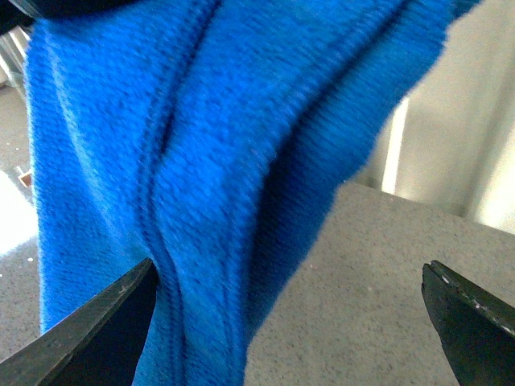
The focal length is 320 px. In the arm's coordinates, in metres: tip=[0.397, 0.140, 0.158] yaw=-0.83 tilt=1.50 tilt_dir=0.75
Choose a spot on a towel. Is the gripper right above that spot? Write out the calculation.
Towel: pixel (202, 161)
Going straight down, the gripper lands at: (282, 268)
Gap right in the image ≈ -0.015 m
Gap up in the image ≈ -0.005 m (as if seen from straight overhead; perspective puts the point's pixel above the landing spot)
Image right, in the arm's axes = (cos(yaw), sin(yaw)) = (cos(-0.83), sin(-0.83)) = (0.675, -0.738)
Image up, in the arm's axes = (-sin(yaw), cos(yaw)) = (0.738, 0.675)
Move = gap right × image right + gap up × image up = -0.015 × (0.675, -0.738) + (-0.005) × (0.738, 0.675) = (-0.014, 0.008) m
Goal = tip + move = (0.397, 0.140) + (-0.014, 0.008) = (0.383, 0.148) m
Length of the move = √((-0.014)² + 0.008²) = 0.016 m
Lined up (within 0.02 m)? 0.016 < 0.02, so yes
